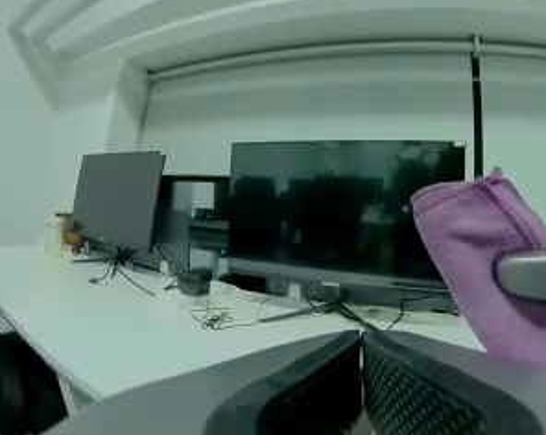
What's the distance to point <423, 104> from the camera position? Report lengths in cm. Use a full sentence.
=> The depth of point <423, 104> is 91 cm.
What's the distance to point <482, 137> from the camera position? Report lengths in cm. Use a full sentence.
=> The depth of point <482, 137> is 81 cm.
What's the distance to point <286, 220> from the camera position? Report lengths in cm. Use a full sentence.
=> The depth of point <286, 220> is 71 cm.
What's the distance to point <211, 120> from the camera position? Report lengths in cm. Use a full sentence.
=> The depth of point <211, 120> is 137 cm.
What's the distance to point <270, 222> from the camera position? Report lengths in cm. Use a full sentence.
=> The depth of point <270, 222> is 74 cm.
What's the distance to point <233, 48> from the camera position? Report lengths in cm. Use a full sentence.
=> The depth of point <233, 48> is 122 cm.
